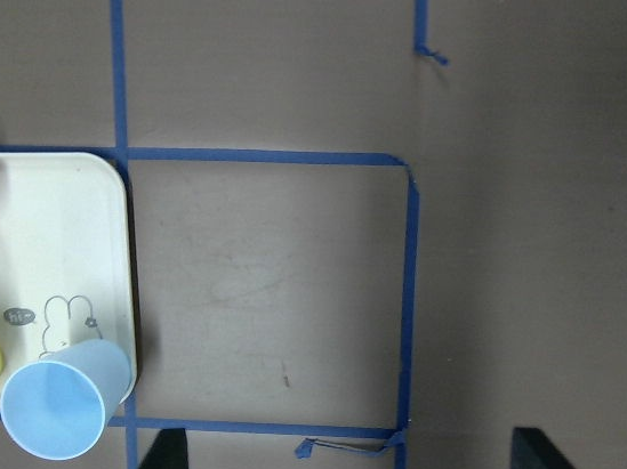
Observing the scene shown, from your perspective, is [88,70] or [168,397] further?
[168,397]

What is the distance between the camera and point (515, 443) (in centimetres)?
14.1

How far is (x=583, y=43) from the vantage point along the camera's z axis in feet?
1.358

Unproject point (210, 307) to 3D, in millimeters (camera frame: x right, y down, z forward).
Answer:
(-88, 63, 452)

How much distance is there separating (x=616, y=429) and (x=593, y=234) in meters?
0.173

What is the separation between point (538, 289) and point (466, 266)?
6.3 centimetres

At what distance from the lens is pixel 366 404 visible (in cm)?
45.8

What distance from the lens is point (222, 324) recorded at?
0.453m

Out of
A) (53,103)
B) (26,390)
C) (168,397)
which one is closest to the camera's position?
(26,390)

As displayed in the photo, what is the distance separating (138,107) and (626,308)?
0.434 m

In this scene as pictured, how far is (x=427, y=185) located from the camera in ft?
1.416

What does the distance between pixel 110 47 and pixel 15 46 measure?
7.8 cm

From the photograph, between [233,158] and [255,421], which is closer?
[233,158]

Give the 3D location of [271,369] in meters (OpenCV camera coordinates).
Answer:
(-0.037, 0.117, 0.457)

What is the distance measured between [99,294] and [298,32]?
0.273 meters

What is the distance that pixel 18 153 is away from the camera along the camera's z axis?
0.432 metres

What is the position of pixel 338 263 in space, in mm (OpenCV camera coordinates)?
(21, 24, 443)

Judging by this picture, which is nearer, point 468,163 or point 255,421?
point 468,163

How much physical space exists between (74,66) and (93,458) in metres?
0.341

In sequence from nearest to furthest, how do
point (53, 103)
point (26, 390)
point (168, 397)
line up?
point (26, 390), point (53, 103), point (168, 397)

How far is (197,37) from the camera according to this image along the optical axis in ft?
1.390

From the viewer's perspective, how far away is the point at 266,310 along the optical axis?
0.450 metres

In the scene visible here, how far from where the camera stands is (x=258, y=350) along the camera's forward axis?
455mm
